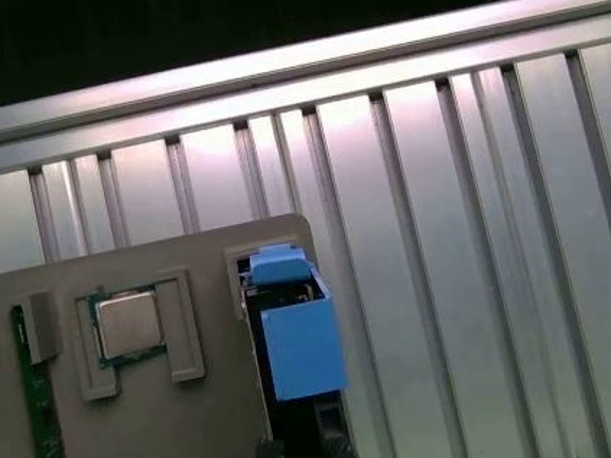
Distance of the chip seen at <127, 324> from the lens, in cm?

I'd say 29.6 centimeters.

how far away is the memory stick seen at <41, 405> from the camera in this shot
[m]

Its depth is about 0.286 meters.

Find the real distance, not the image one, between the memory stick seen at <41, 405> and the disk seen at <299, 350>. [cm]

I'd say 18.9 centimeters.

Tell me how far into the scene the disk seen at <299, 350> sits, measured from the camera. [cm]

Around 16.3 centimeters.

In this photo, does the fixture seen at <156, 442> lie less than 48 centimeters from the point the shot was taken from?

Yep.

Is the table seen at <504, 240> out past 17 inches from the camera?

Nope.

